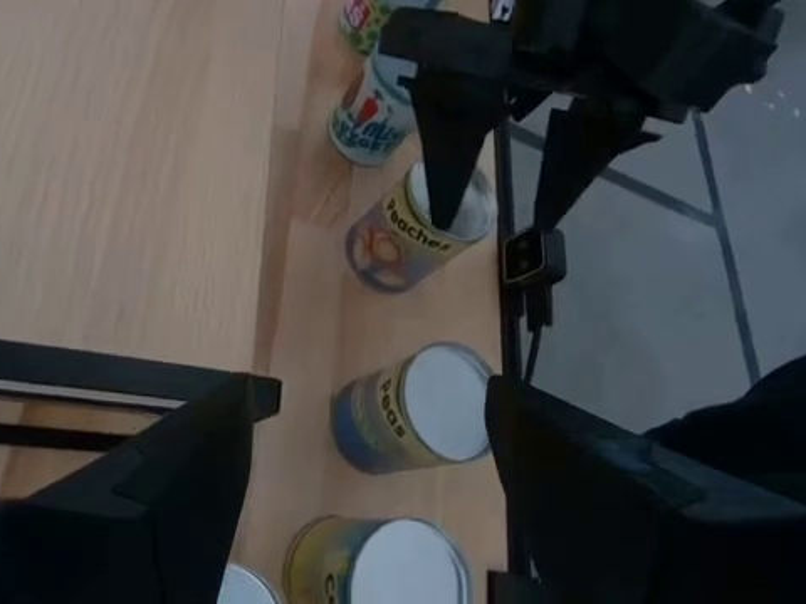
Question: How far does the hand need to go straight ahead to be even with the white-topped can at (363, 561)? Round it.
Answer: around 4 inches

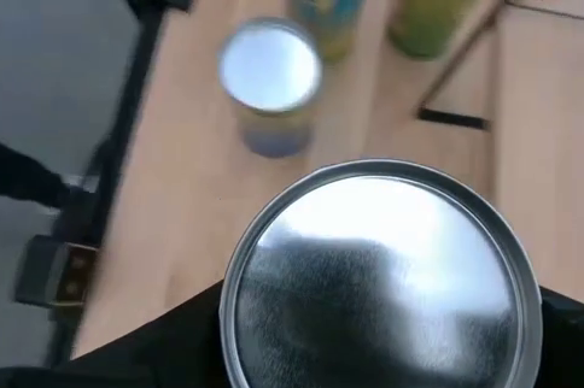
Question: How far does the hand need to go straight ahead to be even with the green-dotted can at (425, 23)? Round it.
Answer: around 11 inches

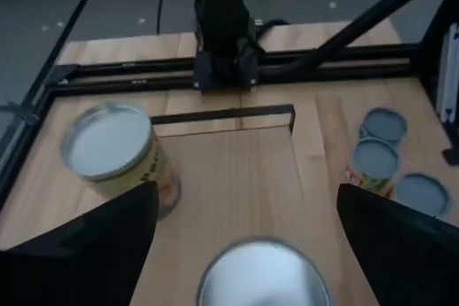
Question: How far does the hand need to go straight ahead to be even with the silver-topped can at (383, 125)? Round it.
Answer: around 13 inches

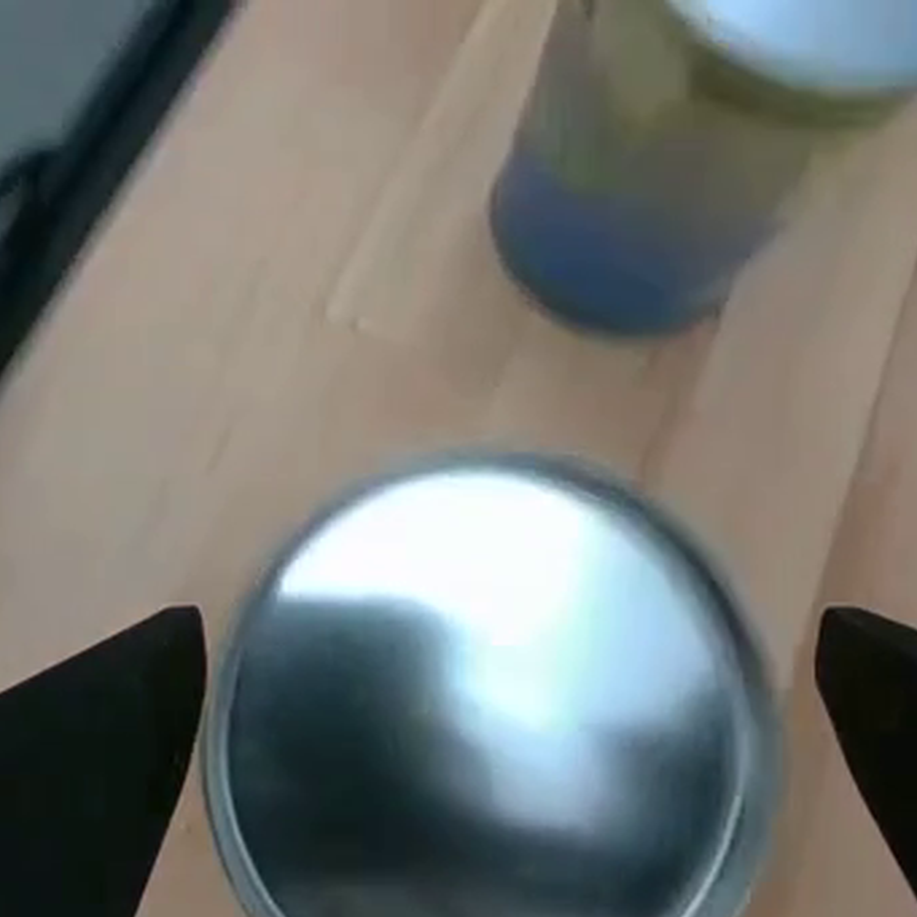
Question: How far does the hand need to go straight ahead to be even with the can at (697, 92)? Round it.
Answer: around 2 inches

